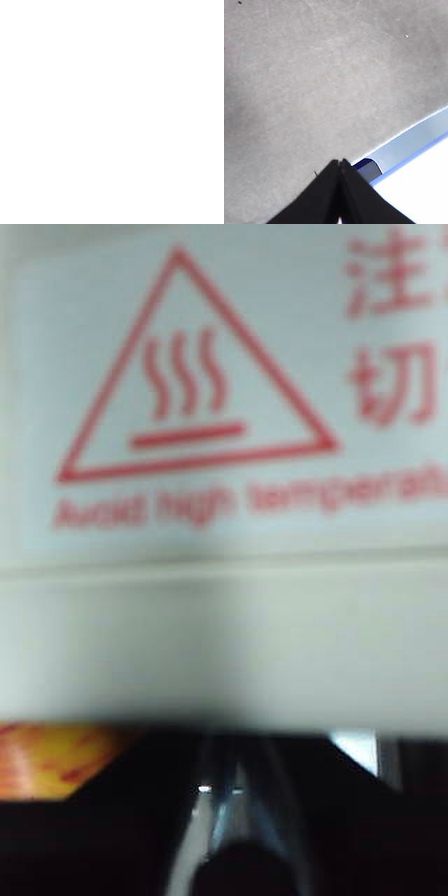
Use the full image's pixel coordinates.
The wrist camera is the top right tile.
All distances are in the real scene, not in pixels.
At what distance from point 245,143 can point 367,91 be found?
5.20 inches

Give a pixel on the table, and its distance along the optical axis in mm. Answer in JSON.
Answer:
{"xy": [282, 59], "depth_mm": 312}

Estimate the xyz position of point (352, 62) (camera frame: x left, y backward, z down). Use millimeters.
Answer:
(-17, -340, -51)

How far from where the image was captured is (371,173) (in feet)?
1.065

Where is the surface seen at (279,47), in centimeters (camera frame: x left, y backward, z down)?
(5.4, -31.3, -6.2)

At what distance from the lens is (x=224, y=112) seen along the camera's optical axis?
0.923ft

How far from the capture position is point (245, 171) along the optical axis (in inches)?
10.94

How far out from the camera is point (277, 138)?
294 millimetres

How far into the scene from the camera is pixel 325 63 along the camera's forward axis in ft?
1.076

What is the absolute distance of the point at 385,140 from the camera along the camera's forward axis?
13.19 inches

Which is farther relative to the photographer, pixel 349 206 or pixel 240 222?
pixel 240 222

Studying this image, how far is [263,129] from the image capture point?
291mm

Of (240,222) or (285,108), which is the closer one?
(240,222)

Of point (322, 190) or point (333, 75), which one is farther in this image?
point (333, 75)

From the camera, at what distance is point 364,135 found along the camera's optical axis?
0.327 meters

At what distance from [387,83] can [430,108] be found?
0.059 metres

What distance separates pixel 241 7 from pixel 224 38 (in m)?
0.036

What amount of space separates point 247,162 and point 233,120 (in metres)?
0.038
